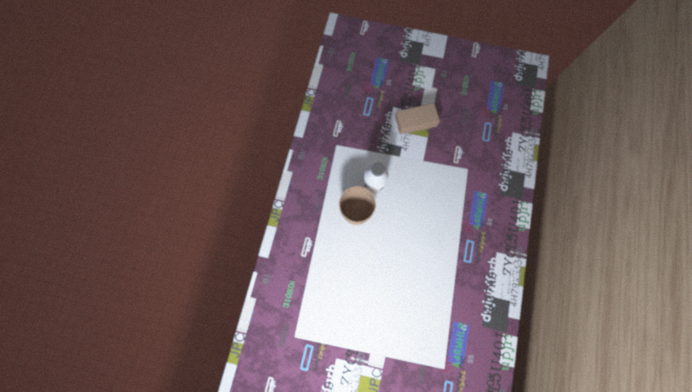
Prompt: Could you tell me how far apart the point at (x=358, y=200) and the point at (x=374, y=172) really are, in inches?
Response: 6 inches

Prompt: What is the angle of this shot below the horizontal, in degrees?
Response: 76 degrees

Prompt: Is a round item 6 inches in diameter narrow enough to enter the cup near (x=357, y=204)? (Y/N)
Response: N

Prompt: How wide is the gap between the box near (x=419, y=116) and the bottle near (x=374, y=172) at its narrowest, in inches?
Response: 5 inches

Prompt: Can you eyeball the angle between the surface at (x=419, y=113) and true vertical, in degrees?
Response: 90 degrees

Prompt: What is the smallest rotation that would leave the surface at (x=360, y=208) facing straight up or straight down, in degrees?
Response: 0 degrees

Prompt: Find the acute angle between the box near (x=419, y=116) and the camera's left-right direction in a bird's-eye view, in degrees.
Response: 13 degrees

